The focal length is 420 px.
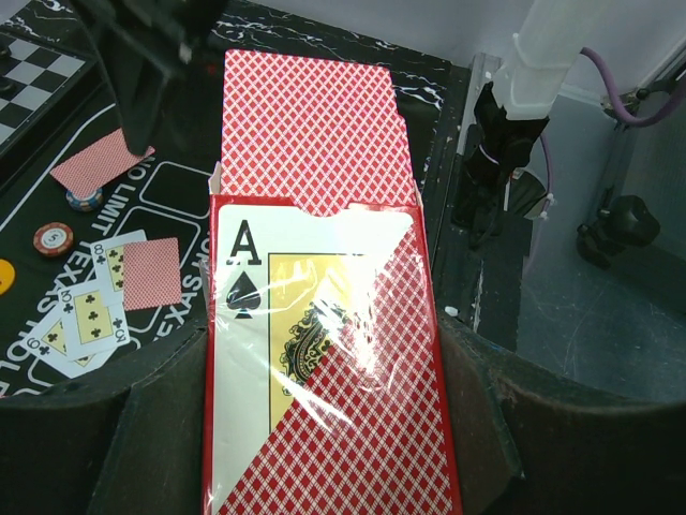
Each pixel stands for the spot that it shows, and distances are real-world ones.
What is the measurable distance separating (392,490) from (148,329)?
16.52 inches

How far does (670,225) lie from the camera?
1.658 ft

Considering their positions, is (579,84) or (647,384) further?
(579,84)

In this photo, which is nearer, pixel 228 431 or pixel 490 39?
pixel 228 431

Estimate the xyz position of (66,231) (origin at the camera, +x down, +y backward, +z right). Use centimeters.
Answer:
(-3.4, -48.2, -31.1)

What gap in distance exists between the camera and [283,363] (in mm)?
112

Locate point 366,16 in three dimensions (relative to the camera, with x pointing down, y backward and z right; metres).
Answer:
(-0.437, -0.745, 0.055)

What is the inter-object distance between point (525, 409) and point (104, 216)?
1.832 feet

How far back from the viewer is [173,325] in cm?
46.6

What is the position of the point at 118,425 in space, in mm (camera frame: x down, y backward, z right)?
(25, -63, -33)

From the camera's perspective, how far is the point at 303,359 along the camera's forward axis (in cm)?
11.3

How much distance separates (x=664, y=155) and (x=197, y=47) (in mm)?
608

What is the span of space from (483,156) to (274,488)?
54.8 cm

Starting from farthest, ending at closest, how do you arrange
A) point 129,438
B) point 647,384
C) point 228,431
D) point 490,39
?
point 490,39 → point 647,384 → point 228,431 → point 129,438

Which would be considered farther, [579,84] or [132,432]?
[579,84]

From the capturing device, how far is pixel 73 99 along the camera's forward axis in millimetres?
575

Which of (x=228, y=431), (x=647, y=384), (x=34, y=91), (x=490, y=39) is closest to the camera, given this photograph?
(x=228, y=431)

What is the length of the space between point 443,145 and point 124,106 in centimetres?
47.9

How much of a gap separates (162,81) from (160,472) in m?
0.28

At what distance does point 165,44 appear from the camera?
0.960ft

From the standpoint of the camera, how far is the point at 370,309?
0.397 feet

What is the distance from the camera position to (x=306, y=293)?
120 mm

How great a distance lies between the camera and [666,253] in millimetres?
505
